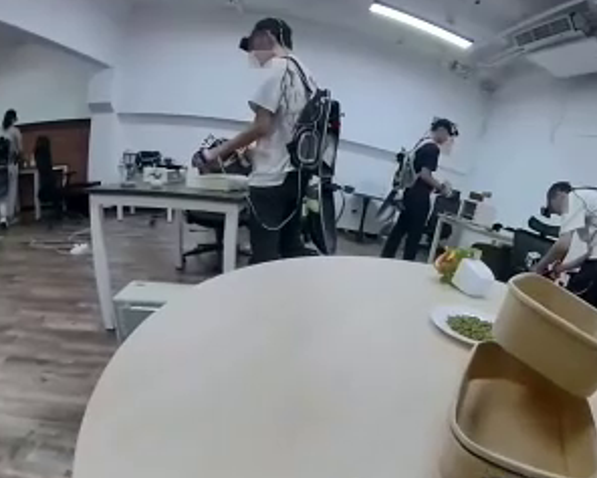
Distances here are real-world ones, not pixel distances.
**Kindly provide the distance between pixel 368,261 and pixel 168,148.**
My estimate is 476.4 centimetres.

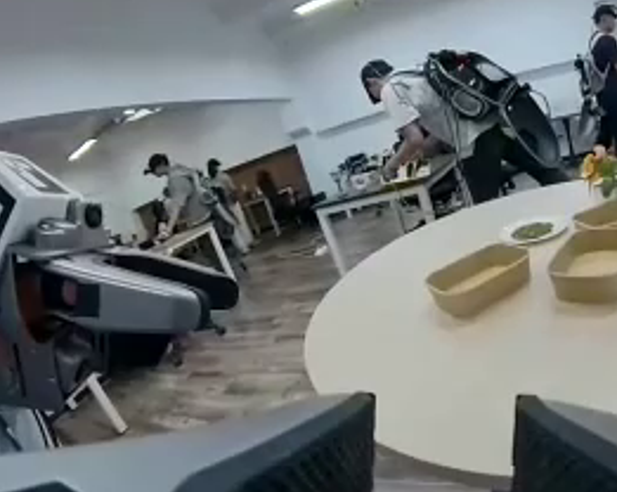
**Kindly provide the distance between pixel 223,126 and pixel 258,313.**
My estimate is 373.7 centimetres.

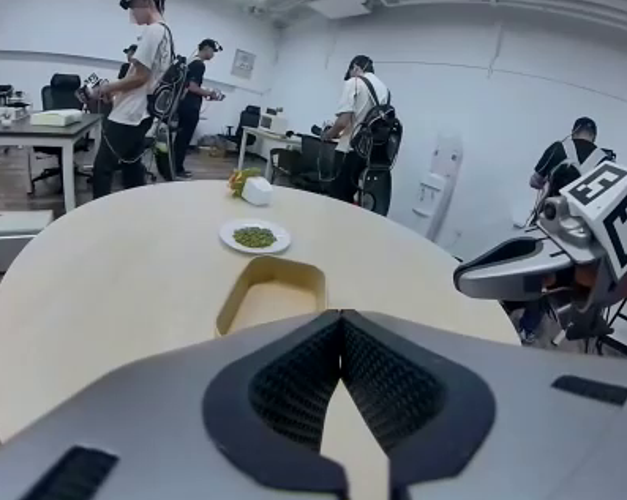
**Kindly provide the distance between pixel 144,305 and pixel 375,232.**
My estimate is 60.3 centimetres.

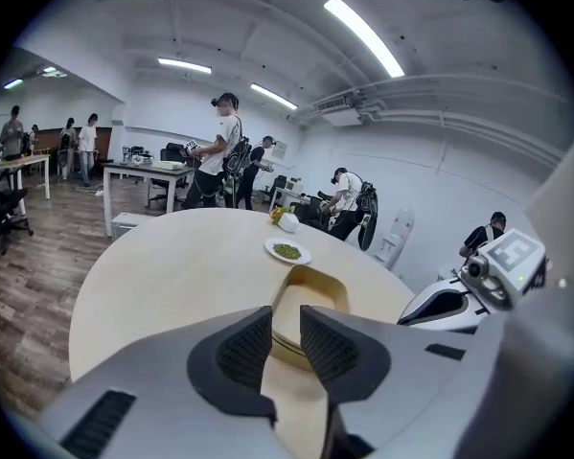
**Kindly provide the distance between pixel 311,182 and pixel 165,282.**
My estimate is 421.9 centimetres.

